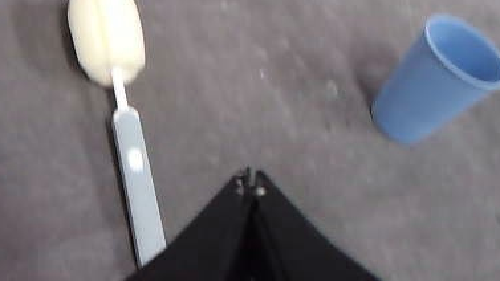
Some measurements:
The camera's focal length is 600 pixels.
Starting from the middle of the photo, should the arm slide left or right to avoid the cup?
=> Left
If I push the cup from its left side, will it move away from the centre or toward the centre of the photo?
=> Away from the centre
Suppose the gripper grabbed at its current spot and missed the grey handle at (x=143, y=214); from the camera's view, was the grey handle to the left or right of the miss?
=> Left
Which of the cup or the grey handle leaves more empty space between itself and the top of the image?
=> The grey handle
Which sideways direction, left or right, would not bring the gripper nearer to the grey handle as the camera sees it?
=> Right
